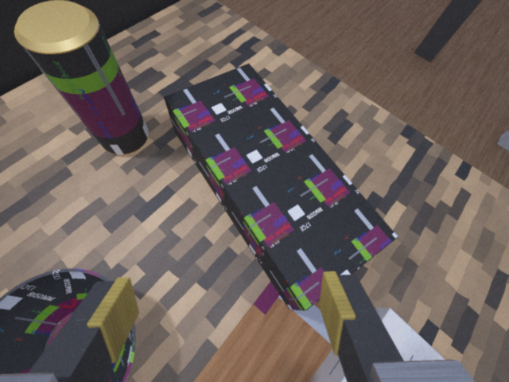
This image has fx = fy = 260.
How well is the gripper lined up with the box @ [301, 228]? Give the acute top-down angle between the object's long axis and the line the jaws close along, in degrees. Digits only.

58

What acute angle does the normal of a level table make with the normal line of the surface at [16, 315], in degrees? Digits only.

61

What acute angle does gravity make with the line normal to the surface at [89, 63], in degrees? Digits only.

90

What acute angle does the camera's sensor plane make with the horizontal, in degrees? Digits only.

25

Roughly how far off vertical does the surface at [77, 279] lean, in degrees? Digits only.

27

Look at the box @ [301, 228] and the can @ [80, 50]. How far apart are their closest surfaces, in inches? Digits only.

1.1

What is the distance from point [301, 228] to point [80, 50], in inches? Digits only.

8.1

